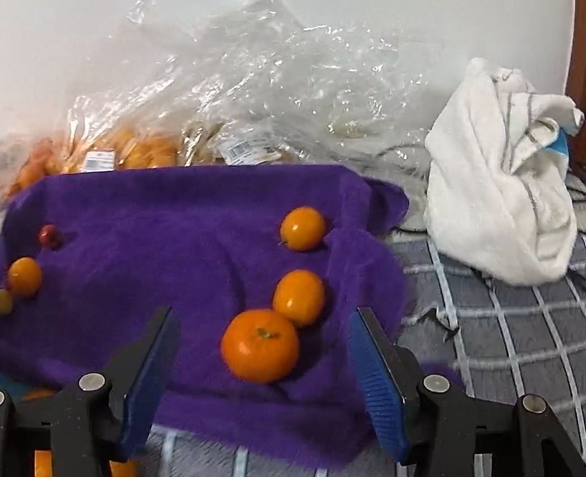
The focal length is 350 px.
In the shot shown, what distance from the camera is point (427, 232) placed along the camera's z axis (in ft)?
0.902

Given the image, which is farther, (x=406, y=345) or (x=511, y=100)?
(x=511, y=100)

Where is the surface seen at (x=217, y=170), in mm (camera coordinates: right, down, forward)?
(-66, -60, 303)

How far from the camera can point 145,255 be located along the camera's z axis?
0.894 feet

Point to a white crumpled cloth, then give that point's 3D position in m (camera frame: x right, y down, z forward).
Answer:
[499,188], at (0.140, -0.032, 0.208)

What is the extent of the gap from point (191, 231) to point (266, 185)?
0.075 m

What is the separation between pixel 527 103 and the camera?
0.714ft

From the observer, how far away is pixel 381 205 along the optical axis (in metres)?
0.284

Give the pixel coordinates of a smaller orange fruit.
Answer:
(299,297)

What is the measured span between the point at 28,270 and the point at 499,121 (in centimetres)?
39.3

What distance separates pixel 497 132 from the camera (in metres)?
0.223

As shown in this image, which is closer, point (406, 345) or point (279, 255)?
point (406, 345)

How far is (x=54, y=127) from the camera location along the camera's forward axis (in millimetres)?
430

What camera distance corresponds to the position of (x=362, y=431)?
0.475 feet

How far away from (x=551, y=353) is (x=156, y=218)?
0.338 m

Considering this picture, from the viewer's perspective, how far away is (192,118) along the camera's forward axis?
14.58 inches

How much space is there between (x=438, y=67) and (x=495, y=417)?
417mm

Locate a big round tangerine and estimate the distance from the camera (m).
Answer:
(259, 345), 0.176 m

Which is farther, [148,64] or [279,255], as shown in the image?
[148,64]

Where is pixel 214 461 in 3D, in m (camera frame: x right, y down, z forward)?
(-0.040, 0.121, 0.161)
